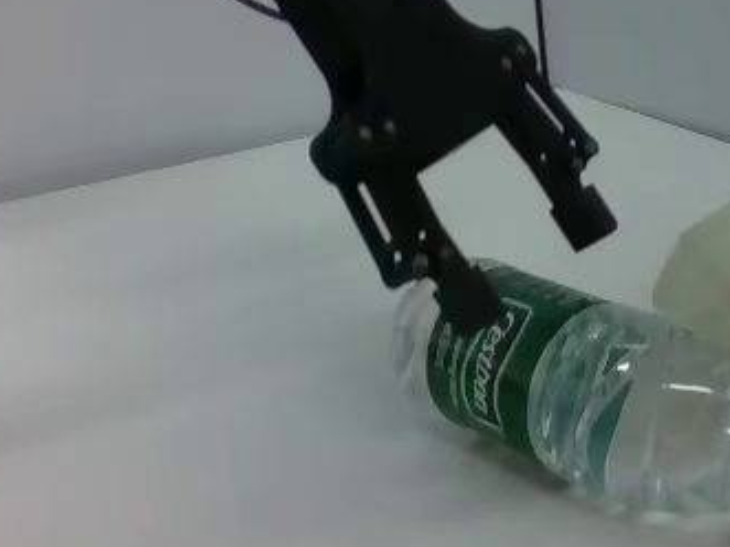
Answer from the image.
I'm checking: point (89, 347) further than 0.41 m from the camera? (yes/no)
Answer: yes
If I'm looking through this camera, how far away is point (623, 384)?
Answer: Along the camera's viewing axis, point (623, 384) is 0.399 m out.
Could you figure out which of point (581, 263) and point (470, 184) is farther away?
Answer: Depth comparison of point (581, 263) and point (470, 184): the farther is point (470, 184).
